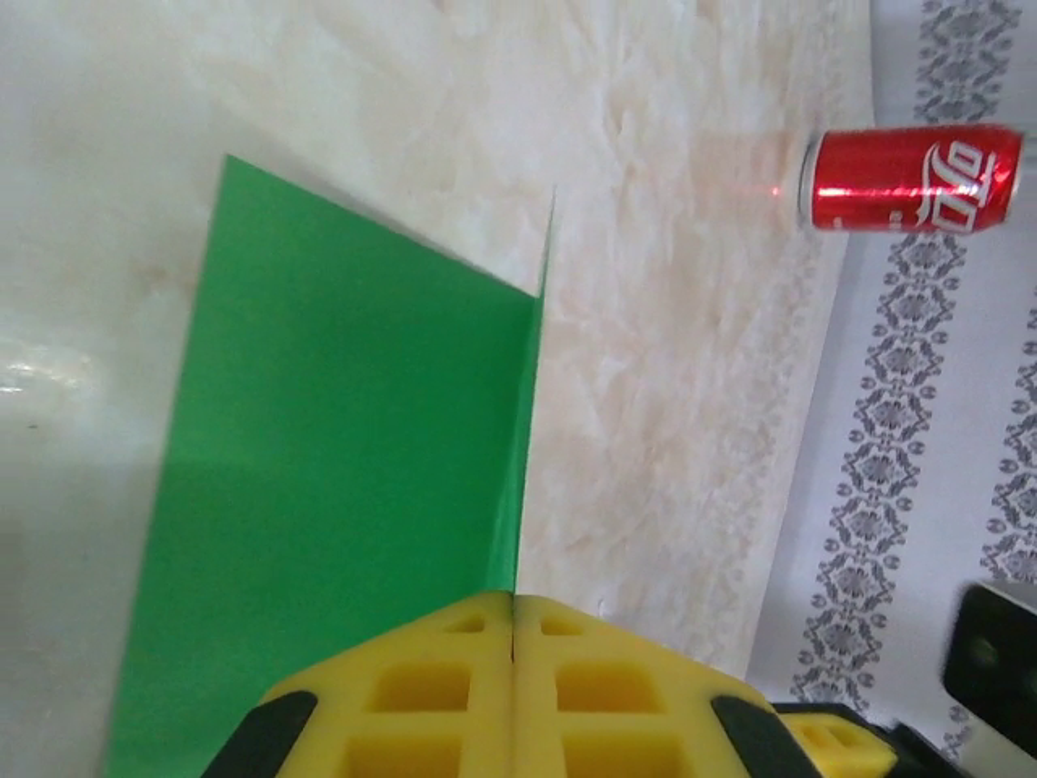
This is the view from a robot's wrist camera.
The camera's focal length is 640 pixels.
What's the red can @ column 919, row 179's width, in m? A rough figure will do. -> about 0.06m
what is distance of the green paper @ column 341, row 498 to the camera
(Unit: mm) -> about 128mm
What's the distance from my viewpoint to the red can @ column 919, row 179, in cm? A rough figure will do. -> about 38cm
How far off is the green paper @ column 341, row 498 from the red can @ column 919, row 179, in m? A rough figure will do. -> about 0.41m
